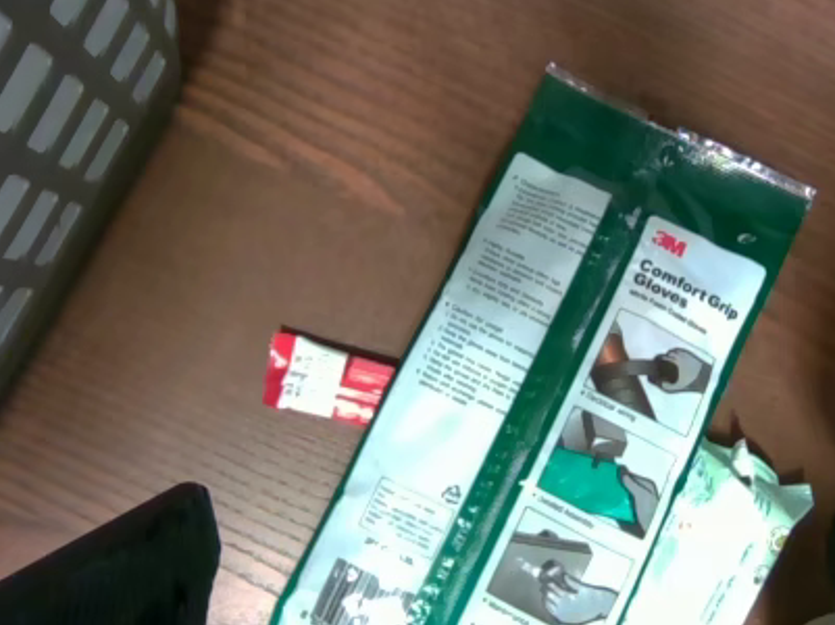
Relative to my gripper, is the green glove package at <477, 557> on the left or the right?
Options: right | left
left

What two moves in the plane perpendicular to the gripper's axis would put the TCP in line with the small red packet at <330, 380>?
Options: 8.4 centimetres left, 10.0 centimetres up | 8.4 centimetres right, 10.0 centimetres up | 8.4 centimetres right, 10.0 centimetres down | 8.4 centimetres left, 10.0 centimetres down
8.4 centimetres left, 10.0 centimetres down

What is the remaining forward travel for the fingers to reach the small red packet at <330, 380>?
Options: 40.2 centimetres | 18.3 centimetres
18.3 centimetres

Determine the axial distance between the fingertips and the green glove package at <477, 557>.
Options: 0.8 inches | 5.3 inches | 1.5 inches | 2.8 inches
5.3 inches

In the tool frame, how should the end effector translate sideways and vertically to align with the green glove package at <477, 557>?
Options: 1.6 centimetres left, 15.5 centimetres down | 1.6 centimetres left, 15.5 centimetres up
1.6 centimetres left, 15.5 centimetres down

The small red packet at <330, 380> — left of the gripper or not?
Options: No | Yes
Yes

